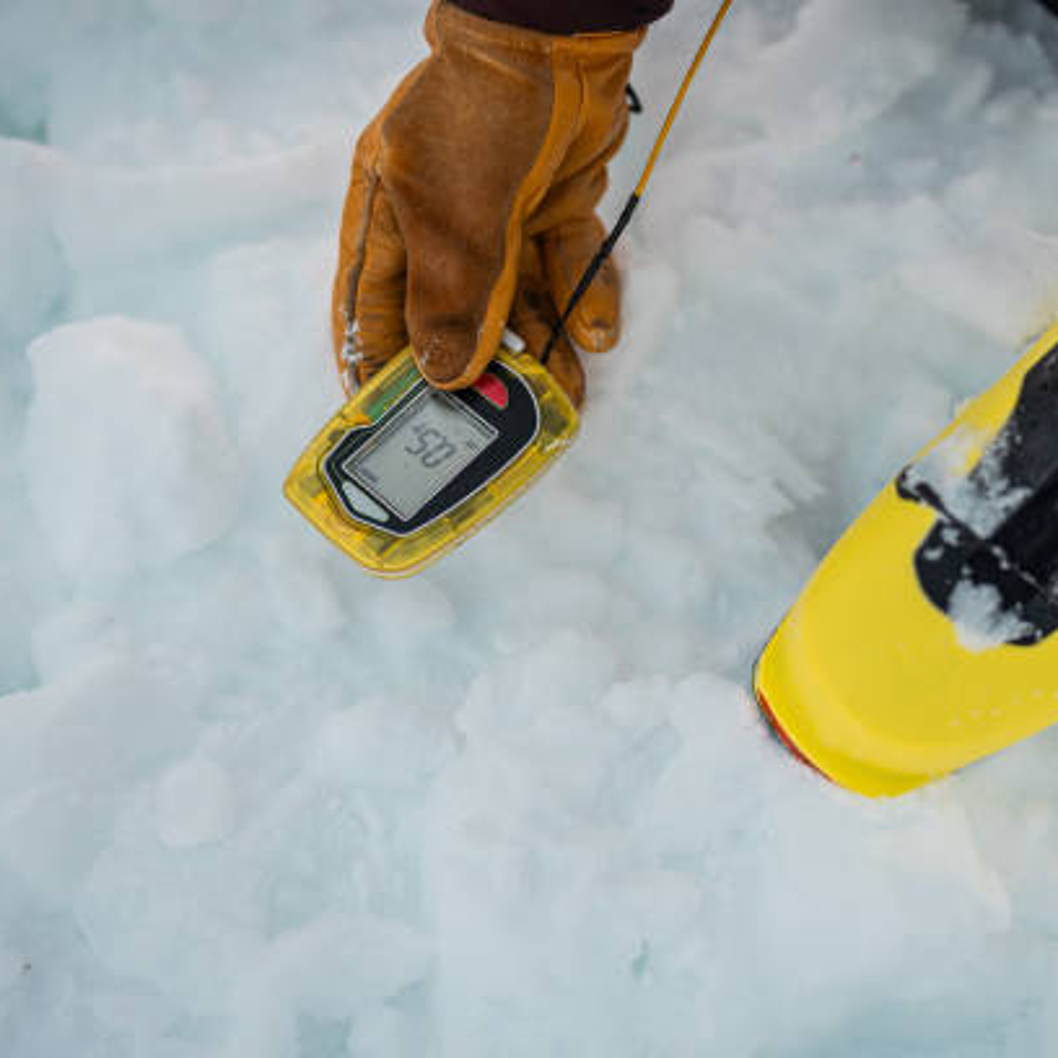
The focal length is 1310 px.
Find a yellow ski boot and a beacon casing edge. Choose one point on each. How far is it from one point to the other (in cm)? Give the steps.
Yellow ski boot: at (999, 576), depth ~ 45.5 cm
Beacon casing edge: at (452, 501), depth ~ 51.3 cm
Difference in the image plane ~ 20.1 cm
Depth difference = 51.3 - 45.5 = 5.8 cm
Distance = sqrt(difference in the image plane**2 + depth difference**2) = sqrt(20.1**2 + 5.8**2) = 20.9 cm
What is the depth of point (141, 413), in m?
0.546
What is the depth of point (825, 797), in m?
0.517
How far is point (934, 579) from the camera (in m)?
0.460
